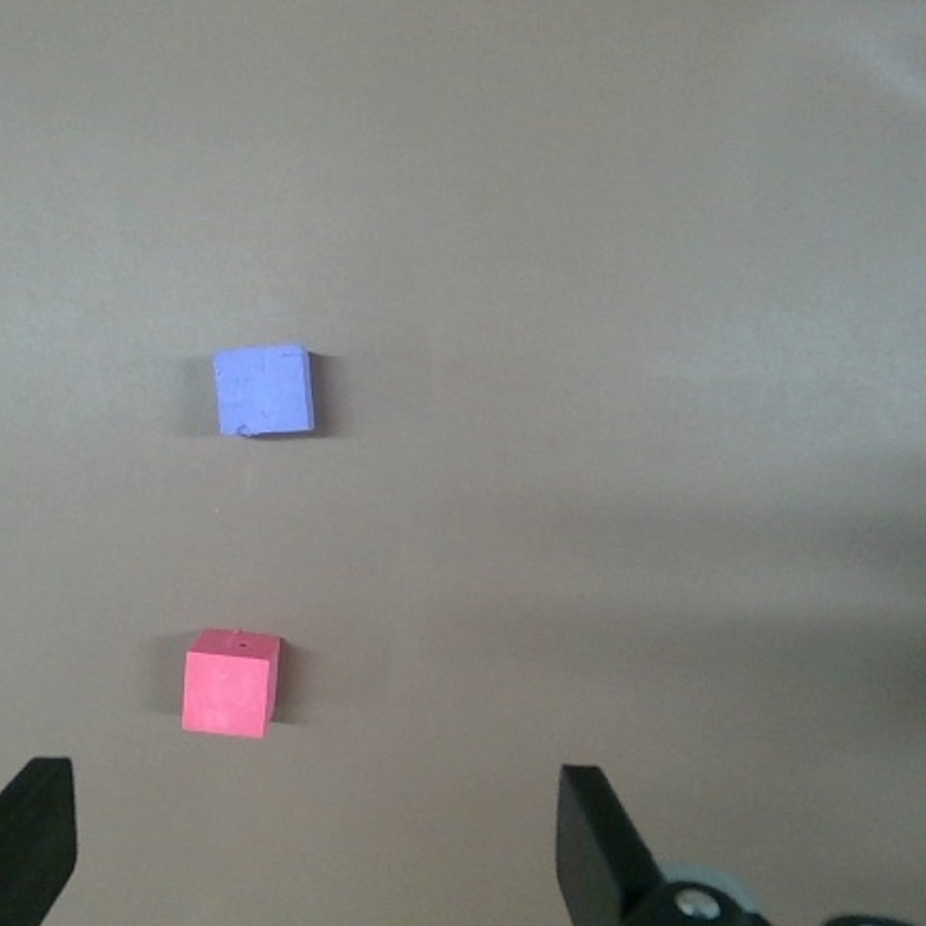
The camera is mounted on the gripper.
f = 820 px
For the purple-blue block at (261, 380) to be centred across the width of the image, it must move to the right.
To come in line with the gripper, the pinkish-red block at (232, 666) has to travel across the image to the right.
